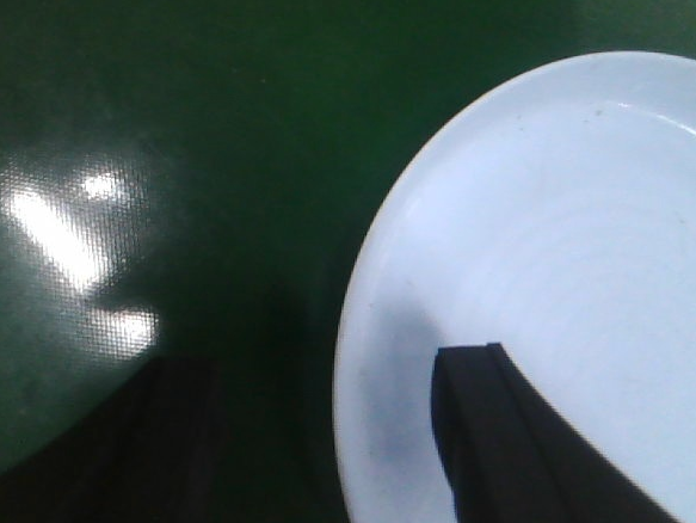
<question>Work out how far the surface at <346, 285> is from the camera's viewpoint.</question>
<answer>171mm.</answer>
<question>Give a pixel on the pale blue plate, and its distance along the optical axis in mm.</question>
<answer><579, 253>, 184mm</answer>
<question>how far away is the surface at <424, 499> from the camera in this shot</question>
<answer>162mm.</answer>
